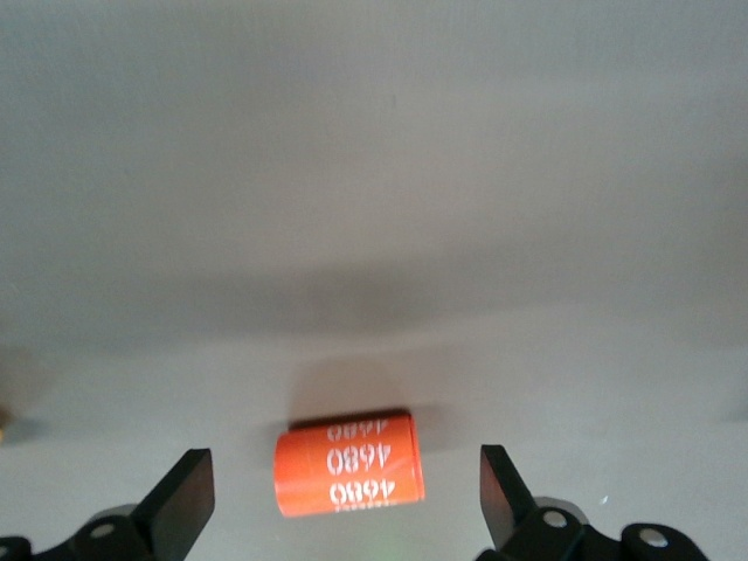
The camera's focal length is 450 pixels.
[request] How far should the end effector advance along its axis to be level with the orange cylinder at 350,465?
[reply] 7.4 cm.
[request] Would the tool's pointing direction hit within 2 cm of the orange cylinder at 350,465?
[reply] No
